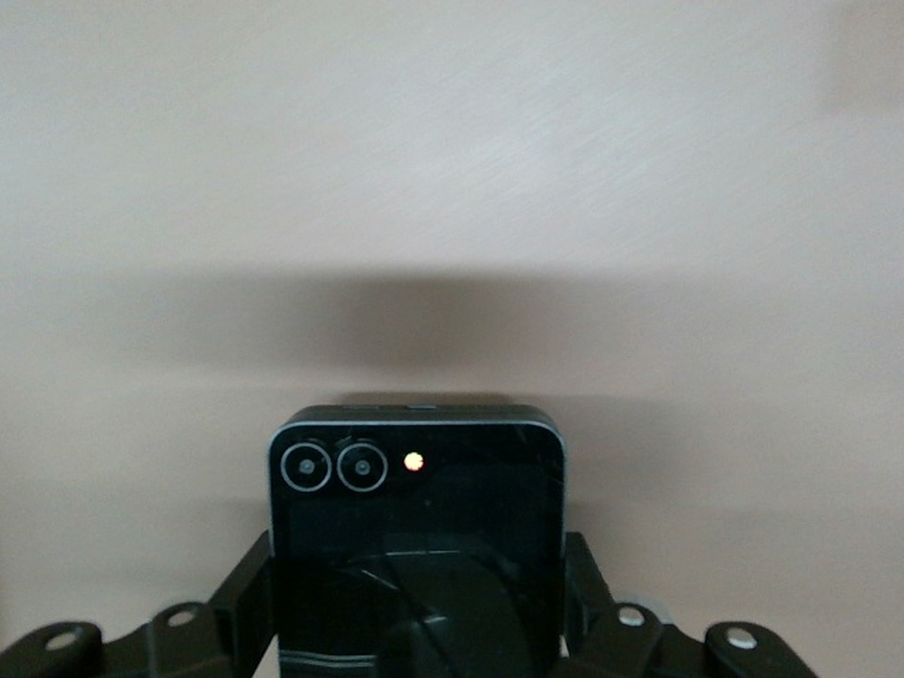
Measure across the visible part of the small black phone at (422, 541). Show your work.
Actual span ≈ 6.9 cm
Opposite edges: (271, 541), (562, 541)
Span in the image = 562 - 271 = 291 px
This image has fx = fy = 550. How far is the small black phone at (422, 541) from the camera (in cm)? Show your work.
Distance from the camera = focal length · actual span / span in the image = 550 · 6.9 / 291 = 13.0 cm
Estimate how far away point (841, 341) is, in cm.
16.2
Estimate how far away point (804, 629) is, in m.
0.183
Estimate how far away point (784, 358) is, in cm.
16.4
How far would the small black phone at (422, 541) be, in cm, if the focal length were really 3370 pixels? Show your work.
Distance from the camera = focal length · actual span / span in the image = 3370 · 6.9 / 291 = 79.9 cm
